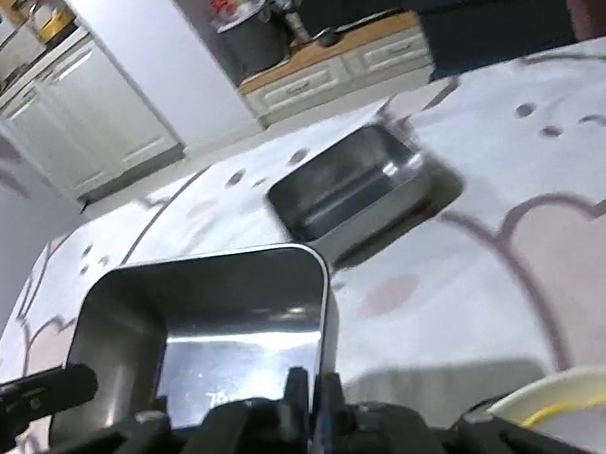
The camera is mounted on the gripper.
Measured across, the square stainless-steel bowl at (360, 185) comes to 14.0 centimeters.
